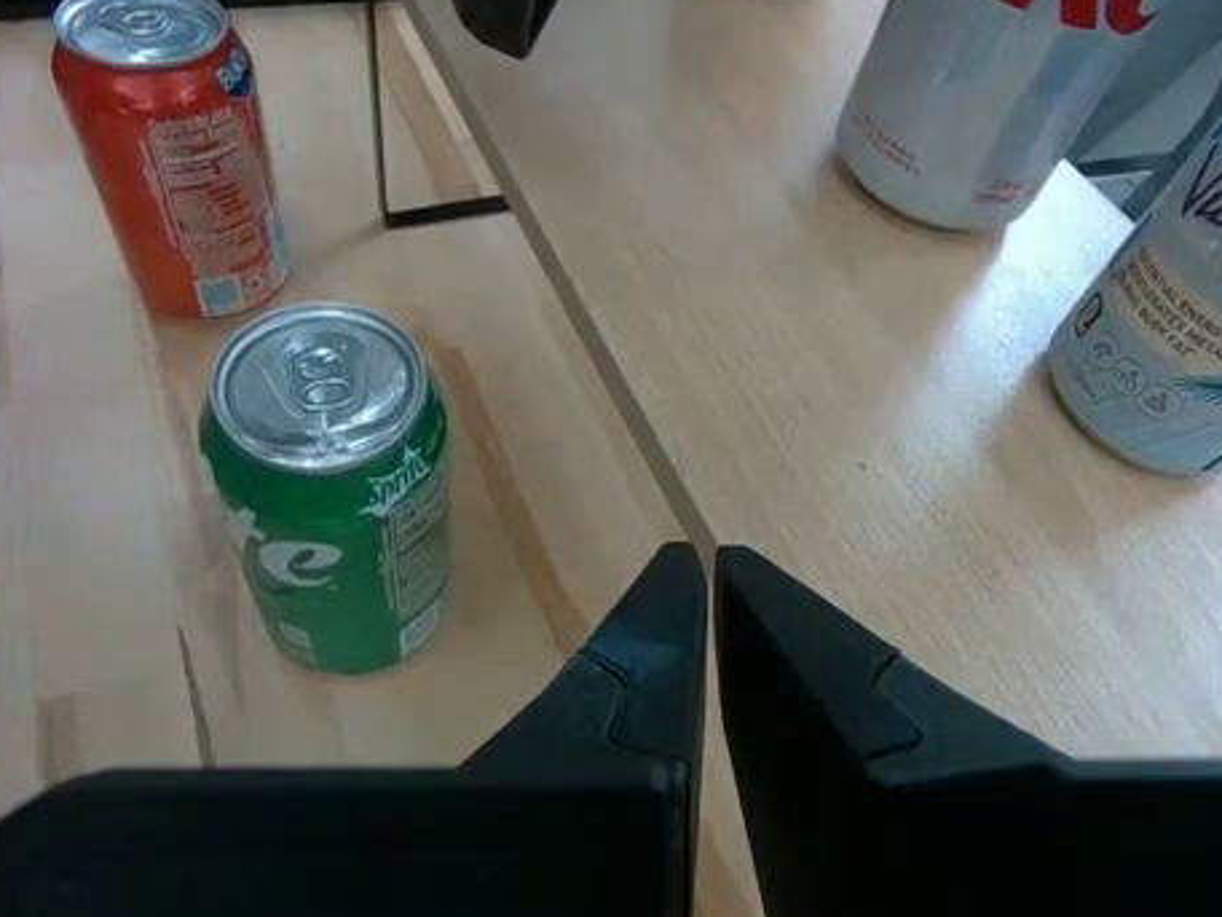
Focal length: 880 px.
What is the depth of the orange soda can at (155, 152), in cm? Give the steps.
Physical size ≈ 6.4 cm
Endpoints: (95, 177), (262, 110)
Apparent size = √((262 - 95)² + (177 - 110)²) = 180 px
Distance from the camera = focal length · physical size / apparent size = 880 · 6.4 / 180 = 31.3 cm
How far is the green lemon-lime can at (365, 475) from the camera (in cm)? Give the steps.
Physical size ≈ 5.8 cm
Endpoints: (232, 525), (449, 445)
Apparent size = √((449 - 232)² + (525 - 445)²) = 231 px
Distance from the camera = focal length · physical size / apparent size = 880 · 5.8 / 231 = 22.1 cm
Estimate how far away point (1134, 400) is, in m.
0.206
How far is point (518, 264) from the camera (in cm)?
43.5
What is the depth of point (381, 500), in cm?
21.9
